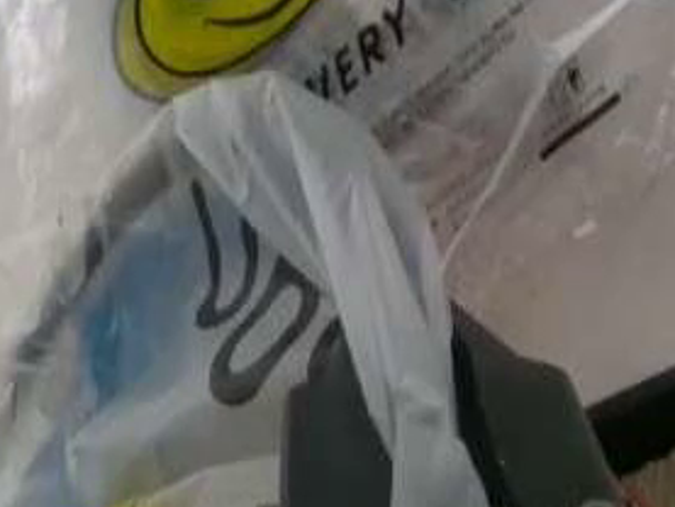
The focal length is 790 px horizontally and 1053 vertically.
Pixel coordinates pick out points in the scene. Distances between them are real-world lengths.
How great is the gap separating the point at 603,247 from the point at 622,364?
75 millimetres

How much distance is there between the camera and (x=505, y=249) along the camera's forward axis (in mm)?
371

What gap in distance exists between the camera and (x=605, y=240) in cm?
43.0

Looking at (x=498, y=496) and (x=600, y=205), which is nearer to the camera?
(x=498, y=496)

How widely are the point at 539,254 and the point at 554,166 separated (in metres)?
0.032

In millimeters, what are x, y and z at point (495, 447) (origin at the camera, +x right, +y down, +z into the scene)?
(21, 20, 105)

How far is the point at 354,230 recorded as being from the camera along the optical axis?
5.00 inches

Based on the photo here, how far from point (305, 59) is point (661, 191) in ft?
0.646

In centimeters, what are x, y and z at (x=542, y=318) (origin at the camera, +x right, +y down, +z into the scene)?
(11.9, 2.9, 46.1)

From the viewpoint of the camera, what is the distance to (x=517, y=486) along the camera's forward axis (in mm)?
100

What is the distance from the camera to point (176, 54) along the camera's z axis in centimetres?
33.7

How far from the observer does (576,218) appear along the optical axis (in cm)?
36.7

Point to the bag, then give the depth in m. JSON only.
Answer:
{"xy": [293, 186], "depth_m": 0.141}

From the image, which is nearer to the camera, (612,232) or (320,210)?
(320,210)

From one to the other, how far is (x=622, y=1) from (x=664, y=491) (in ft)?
0.871

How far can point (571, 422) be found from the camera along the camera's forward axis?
0.111m

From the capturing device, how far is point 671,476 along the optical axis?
1.643 feet
